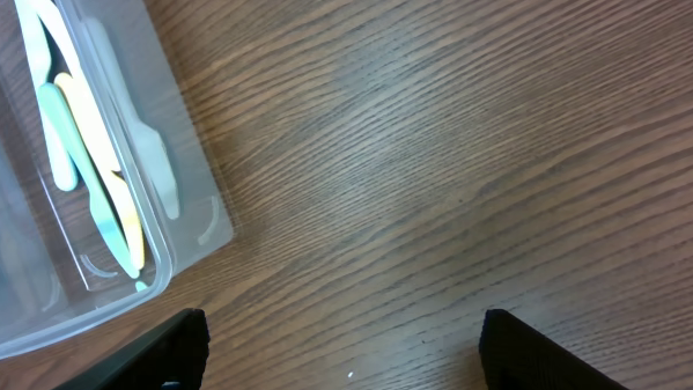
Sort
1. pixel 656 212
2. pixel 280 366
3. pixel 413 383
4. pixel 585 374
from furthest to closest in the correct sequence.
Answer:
pixel 280 366, pixel 413 383, pixel 656 212, pixel 585 374

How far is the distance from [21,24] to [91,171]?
0.454ft

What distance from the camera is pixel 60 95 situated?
0.988ft

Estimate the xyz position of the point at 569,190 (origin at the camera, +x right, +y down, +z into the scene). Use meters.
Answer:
(0.143, -0.003, 0.243)

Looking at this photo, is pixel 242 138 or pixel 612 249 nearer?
pixel 612 249

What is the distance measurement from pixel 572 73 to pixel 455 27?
3.08 inches

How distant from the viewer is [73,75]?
11.81 inches

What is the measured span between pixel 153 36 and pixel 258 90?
10.1 cm

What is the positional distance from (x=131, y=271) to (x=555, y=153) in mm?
336

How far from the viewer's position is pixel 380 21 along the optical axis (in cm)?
25.6

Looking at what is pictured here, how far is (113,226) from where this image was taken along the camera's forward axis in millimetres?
310

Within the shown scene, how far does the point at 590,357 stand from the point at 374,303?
0.146m

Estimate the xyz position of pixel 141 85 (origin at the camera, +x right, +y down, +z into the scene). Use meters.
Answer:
(-0.165, -0.089, 0.296)

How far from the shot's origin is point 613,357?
0.810 ft

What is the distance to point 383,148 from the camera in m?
0.265

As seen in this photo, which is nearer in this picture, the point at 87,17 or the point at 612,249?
the point at 612,249

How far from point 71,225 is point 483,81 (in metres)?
0.360

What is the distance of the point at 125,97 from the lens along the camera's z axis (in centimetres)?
29.8

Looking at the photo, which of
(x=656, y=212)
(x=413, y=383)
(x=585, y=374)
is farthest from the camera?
(x=413, y=383)

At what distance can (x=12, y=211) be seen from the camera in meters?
0.342

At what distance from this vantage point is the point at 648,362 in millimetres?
243

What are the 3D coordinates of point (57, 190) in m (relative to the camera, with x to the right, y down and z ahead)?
(-0.259, -0.004, 0.327)

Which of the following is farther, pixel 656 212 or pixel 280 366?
pixel 280 366
